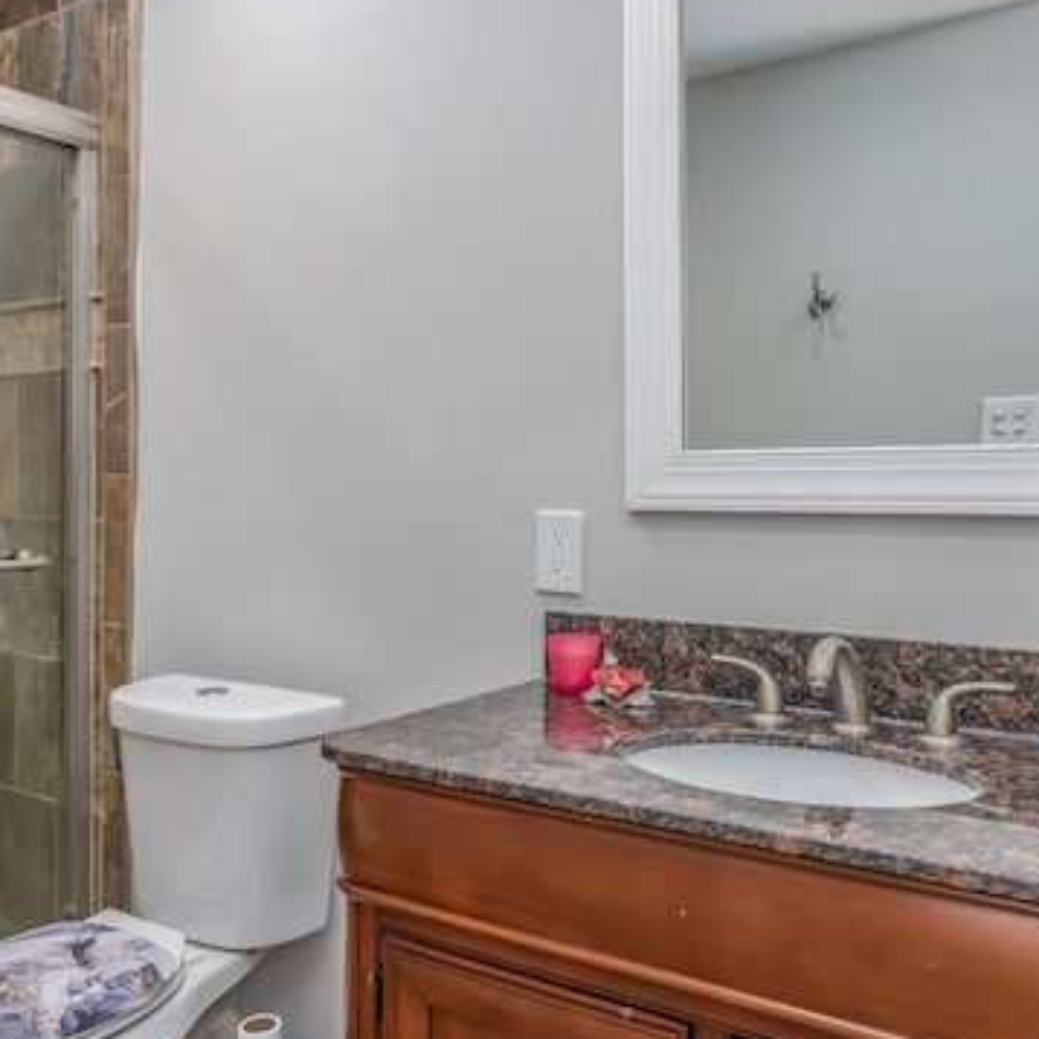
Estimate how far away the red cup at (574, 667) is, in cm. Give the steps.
Endpoints: (574, 630), (574, 695)
Physical size ≈ 8.8 cm
Size in pixels = 695 − 630 = 65 px
Focal length ≈ 1080 px
Depth = focal length × physical size ÷ size in pixels = 1080 × 8.8 ÷ 65 = 146.2 cm
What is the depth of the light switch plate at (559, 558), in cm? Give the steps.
Endpoints: (559, 508), (559, 595)
Physical size ≈ 12.6 cm
Size in pixels = 595 − 508 = 87 px
Depth = focal length × physical size ÷ size in pixels = 1080 × 12.6 ÷ 87 = 156.4 cm
